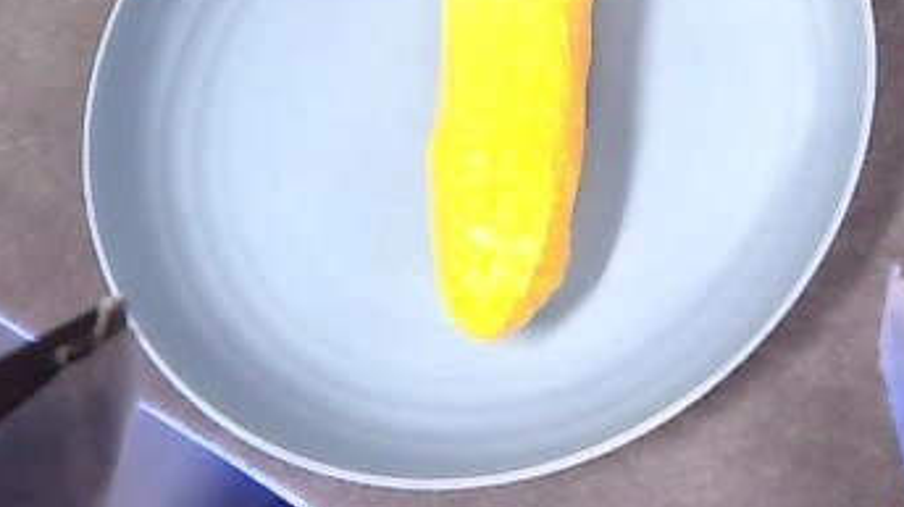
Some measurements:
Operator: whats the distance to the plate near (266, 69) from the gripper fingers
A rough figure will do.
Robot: 21 centimetres.
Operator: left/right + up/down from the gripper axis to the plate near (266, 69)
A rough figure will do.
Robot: 7 centimetres to the left, then 4 centimetres down.
